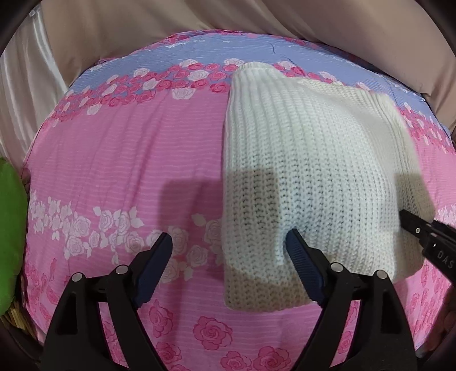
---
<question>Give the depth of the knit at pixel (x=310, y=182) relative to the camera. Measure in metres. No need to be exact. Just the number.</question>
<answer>0.11</answer>
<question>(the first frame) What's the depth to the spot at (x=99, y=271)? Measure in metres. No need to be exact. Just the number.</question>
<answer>0.14</answer>
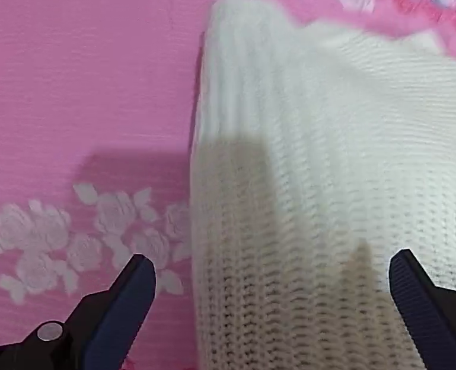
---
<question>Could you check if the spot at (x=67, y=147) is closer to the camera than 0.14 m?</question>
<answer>No</answer>
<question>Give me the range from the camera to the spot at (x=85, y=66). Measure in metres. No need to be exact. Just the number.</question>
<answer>0.22</answer>
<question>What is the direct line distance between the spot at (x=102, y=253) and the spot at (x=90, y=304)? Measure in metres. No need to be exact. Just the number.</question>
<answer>0.10</answer>
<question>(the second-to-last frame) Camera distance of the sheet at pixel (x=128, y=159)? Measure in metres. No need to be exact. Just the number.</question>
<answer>0.19</answer>
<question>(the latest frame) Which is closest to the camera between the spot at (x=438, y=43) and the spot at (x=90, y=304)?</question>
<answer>spot at (x=90, y=304)</answer>
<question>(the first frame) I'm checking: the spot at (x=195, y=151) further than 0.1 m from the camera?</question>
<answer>Yes</answer>
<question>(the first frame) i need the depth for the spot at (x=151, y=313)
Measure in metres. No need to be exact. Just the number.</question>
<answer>0.13</answer>
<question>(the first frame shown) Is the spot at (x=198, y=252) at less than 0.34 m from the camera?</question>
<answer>Yes</answer>
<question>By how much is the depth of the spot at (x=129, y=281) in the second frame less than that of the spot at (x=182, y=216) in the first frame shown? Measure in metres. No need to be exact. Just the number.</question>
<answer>0.07</answer>
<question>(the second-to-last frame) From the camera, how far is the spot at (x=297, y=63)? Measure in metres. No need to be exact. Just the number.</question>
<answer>0.28</answer>
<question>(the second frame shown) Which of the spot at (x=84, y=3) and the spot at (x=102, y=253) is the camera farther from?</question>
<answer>spot at (x=84, y=3)</answer>
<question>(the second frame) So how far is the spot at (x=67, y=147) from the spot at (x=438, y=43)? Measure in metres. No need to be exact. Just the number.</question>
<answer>0.31</answer>
